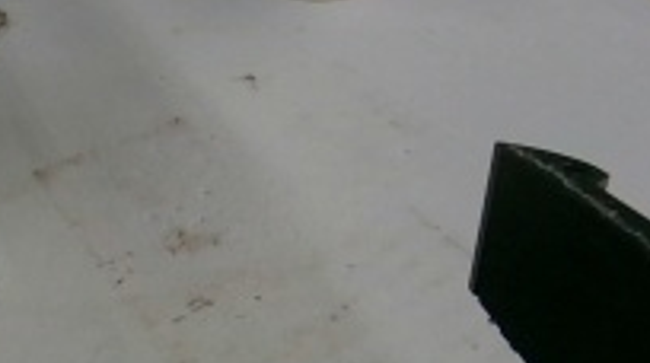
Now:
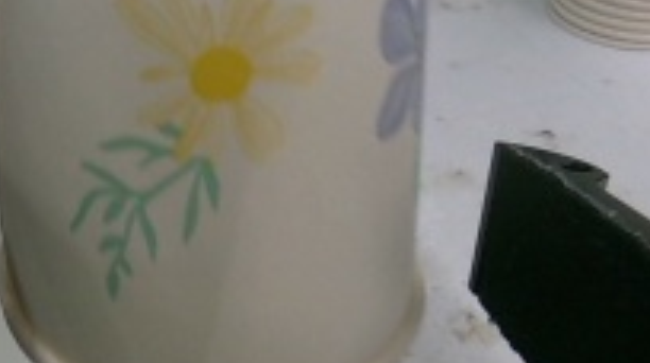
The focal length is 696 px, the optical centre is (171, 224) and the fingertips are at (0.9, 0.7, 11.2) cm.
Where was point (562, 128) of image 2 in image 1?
[262, 71]
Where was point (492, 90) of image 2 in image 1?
[209, 47]
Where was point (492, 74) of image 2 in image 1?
[208, 34]
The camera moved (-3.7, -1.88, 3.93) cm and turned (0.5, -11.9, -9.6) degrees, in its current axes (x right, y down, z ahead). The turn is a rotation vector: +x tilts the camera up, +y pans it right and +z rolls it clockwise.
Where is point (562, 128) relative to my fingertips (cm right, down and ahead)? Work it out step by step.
In image 1: (262, 71)
Lens distortion: small
Without the rotation = (262, 71) rotated by (-0.5, 11.9, 9.6) degrees = (440, 100)
Disparity in x = 440 - 562 = -122 px
Pixels from centre = 440 - 171 = 269 px
Depth = (focal length × move right - pixels from centre × move ahead) / disparity = (696 × (-3.7) - 269 × 3.93) / (-122) = (-2575.2 - 1057.17) / (-122) = -3632.37 / (-122) = 29.8 cm
Right of the camera ≈ 16.9 cm
Down from the camera ≈ -4.2 cm
From the fingertips = (right, down, depth) - fingertips = (16.9, -4.2, 29.8) - (0.9, 0.7, 11.2) = (16.0, -4.9, 18.6) cm
Is that point where the fingertips would close? no
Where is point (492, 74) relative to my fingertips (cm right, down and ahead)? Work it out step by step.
In image 1: (208, 34)
Lens distortion: small
Without the rotation = (208, 34) rotated by (-0.5, 11.9, 9.6) degrees = (388, 55)
Disparity in x = 388 - 492 = -104 px
Pixels from centre = 388 - 171 = 217 px
Depth = (focal length × move right - pixels from centre × move ahead) / disparity = (696 × (-3.7) - 217 × 3.93) / (-104) = (-2575.2 - 852.81) / (-104) = -3428.01 / (-104) = 33.0 cm
Right of the camera = (x - centre x) × depth / focal length = (492 - 171) × 33.0 / 696 = 15.2 cm
Down from the camera = (y - centre y) × depth / focal length = (74 - 224) × 33.0 / 696 = -7.1 cm
From the fingertips = (right, down, depth) - fingertips = (15.2, -7.1, 33.0) - (0.9, 0.7, 11.2) = (14.3, -7.8, 21.8) cm
Is that point where the fingertips would close? no
